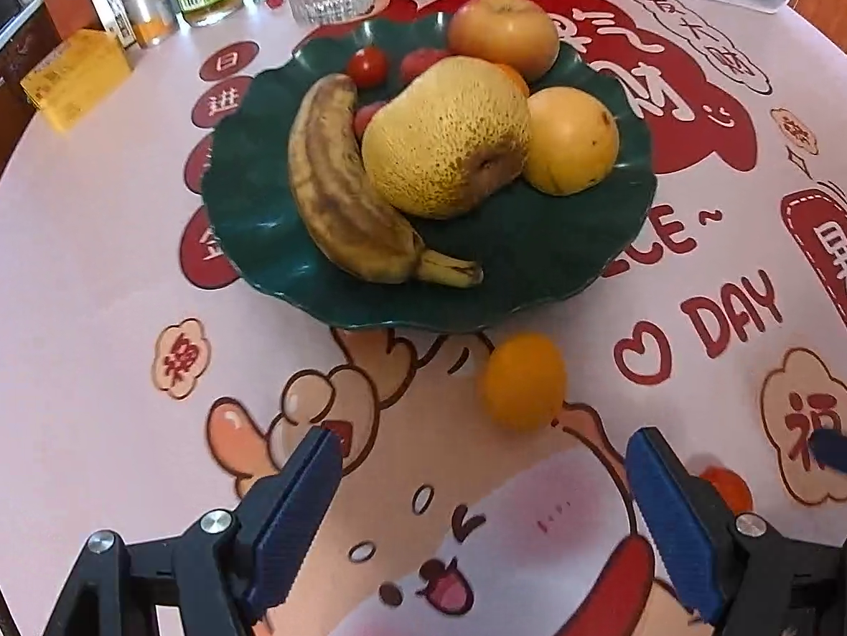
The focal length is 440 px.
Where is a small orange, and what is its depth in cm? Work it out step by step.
Pixel: (523, 381)
Edge pixels: (522, 332), (522, 432)
Size in the image = 432 − 332 = 100 px
Real size ≈ 3.7 cm
Distance = focal length × real size ÷ size in the image = 440 × 3.7 ÷ 100 = 16.3 cm
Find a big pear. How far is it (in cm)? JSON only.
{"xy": [445, 139], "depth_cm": 15.0}
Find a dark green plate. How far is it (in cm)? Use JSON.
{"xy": [553, 262], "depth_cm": 18.6}
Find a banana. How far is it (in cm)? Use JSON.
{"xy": [337, 190], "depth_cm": 17.1}
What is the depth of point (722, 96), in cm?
29.1
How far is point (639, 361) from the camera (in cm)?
18.7
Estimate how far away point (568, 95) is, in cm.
18.3
